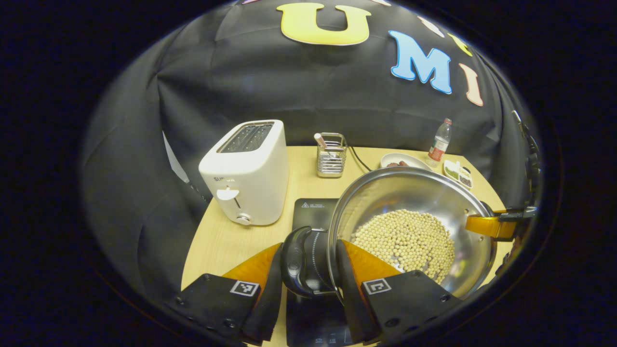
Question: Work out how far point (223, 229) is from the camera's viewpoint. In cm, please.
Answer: 30.0 centimeters

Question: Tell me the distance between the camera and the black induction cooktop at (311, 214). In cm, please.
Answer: 28.0 centimeters

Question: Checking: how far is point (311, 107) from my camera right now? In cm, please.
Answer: 49.3 centimeters

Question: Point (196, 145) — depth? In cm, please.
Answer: 52.5 centimeters

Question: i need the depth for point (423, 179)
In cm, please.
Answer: 21.9 centimeters

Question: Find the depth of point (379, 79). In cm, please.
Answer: 41.1 centimeters

